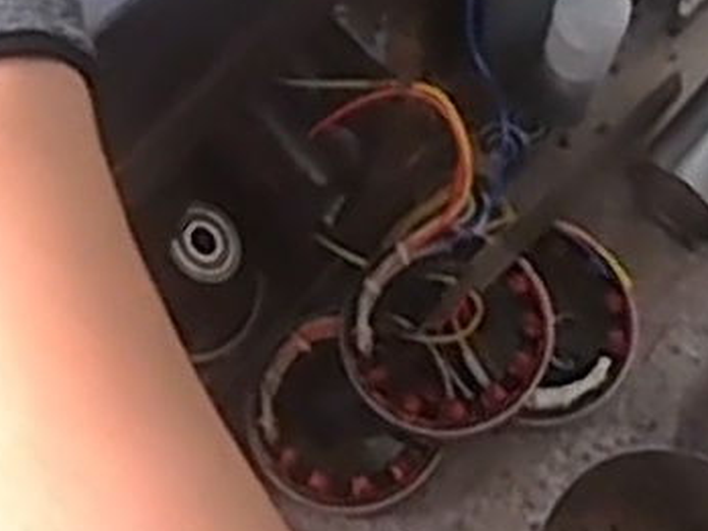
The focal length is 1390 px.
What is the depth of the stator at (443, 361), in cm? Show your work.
Endpoints: (340, 338), (554, 338)
True size ≈ 12.1 cm
Size in the image = 554 - 340 = 214 px
Depth = focal length × true size / size in the image = 1390 × 12.1 / 214 = 78.6 cm
